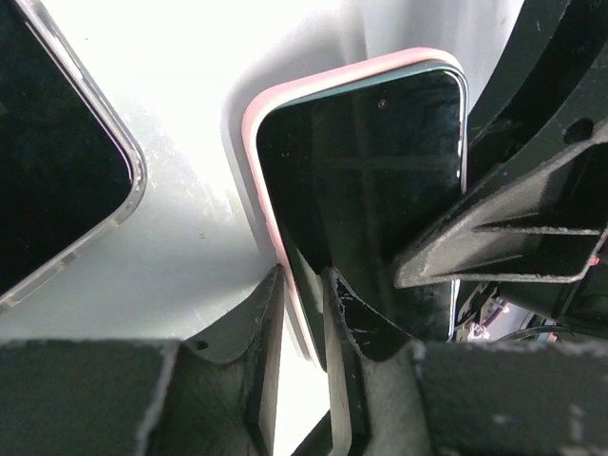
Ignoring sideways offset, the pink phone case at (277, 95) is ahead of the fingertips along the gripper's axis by 2 cm.
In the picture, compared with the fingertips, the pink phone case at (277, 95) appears higher.
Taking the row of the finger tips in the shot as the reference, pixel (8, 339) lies below it.
